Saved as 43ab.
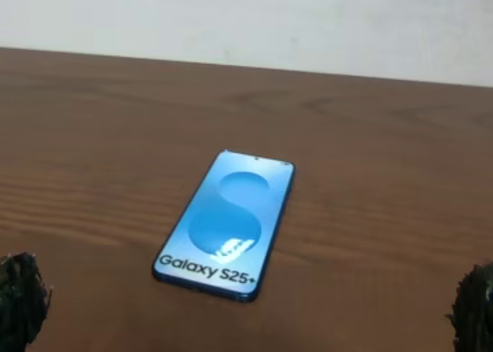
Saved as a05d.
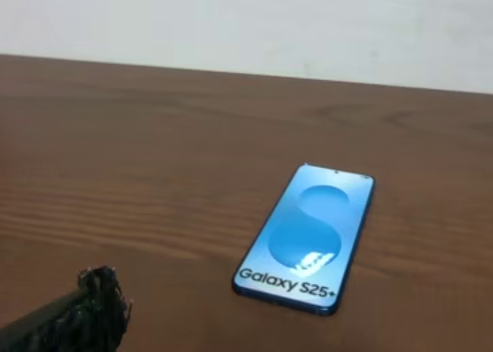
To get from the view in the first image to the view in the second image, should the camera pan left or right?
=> Left.
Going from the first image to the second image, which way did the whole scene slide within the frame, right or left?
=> Right.
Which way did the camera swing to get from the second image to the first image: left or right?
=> Right.
